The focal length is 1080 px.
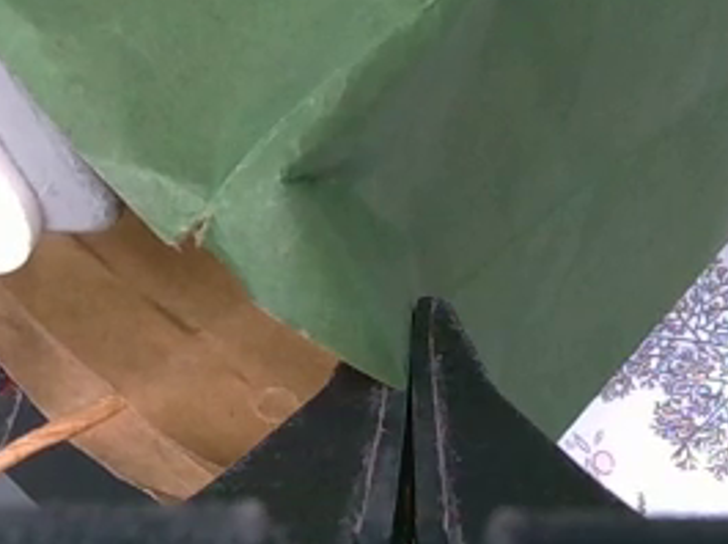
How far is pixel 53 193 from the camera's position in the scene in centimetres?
14.7

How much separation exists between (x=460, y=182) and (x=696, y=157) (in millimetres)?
78

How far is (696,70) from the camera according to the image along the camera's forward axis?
0.17 m

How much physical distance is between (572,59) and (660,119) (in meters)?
0.04

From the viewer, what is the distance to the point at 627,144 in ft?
0.53

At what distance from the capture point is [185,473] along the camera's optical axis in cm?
20.0

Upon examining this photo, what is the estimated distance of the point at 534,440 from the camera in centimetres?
9.5

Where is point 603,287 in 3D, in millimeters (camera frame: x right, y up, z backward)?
(41, -2, -184)

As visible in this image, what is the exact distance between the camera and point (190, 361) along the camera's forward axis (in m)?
0.21

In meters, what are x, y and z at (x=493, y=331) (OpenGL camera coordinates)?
(0.019, -0.008, -0.155)

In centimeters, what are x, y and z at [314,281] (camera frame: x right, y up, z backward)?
(-0.5, -0.1, -10.6)

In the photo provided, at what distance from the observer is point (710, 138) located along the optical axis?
19.1 centimetres

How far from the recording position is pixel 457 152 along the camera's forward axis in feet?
0.41

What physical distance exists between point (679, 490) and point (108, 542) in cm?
33.7

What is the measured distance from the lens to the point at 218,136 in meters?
0.10
